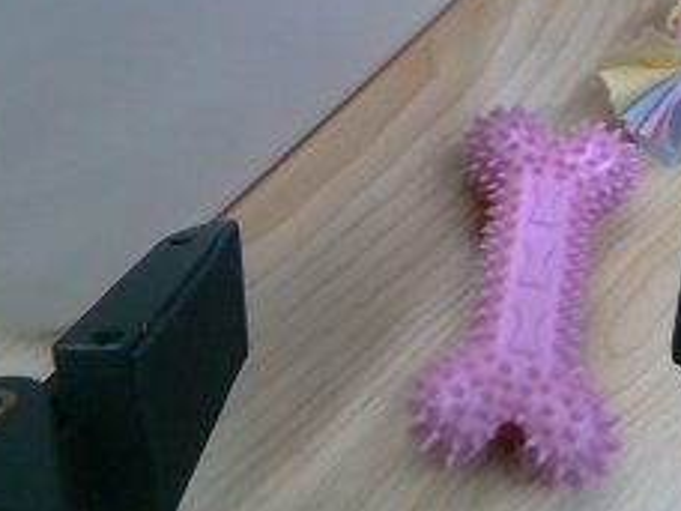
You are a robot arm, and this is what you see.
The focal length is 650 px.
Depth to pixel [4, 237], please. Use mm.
About 156 millimeters.

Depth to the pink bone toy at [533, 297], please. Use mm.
About 181 millimeters.

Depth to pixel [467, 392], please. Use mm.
About 171 millimeters.

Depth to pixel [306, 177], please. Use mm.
About 236 millimeters.

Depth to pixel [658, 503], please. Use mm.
About 182 millimeters.

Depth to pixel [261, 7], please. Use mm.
About 166 millimeters.

